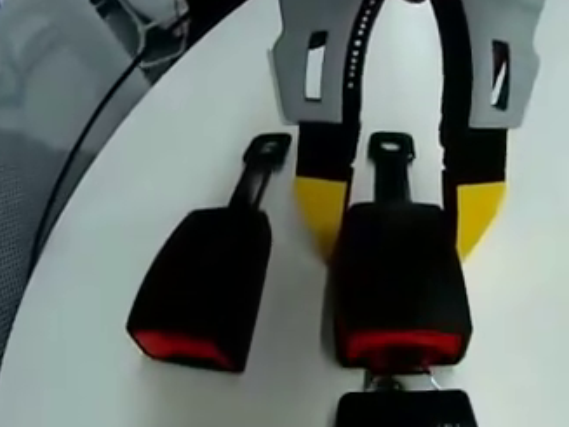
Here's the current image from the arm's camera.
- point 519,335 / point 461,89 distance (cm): 11
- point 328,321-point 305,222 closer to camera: point 328,321
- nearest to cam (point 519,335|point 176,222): point 519,335
